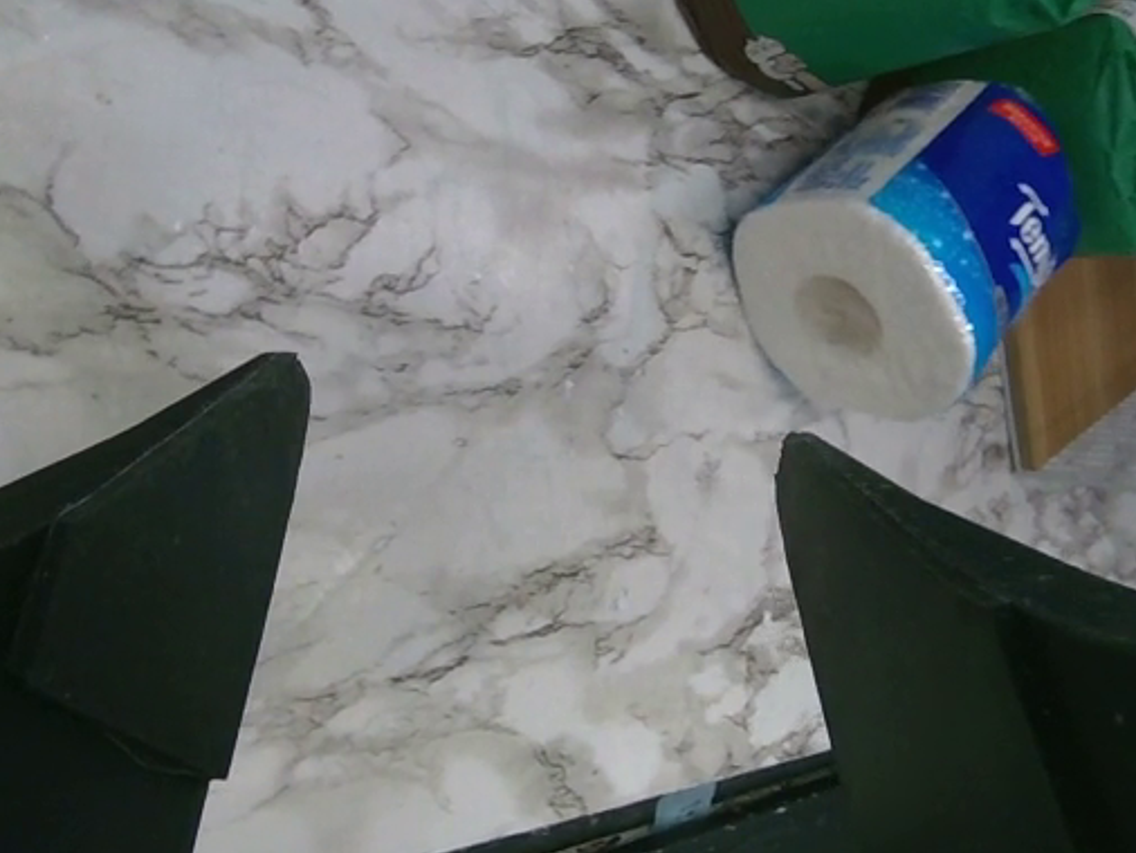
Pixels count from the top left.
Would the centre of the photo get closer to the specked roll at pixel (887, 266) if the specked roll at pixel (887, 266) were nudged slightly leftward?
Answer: yes
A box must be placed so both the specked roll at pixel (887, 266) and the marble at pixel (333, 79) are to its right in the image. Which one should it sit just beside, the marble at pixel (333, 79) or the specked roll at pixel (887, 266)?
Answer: the marble
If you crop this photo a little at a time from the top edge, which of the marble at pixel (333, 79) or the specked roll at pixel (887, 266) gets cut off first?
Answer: the marble
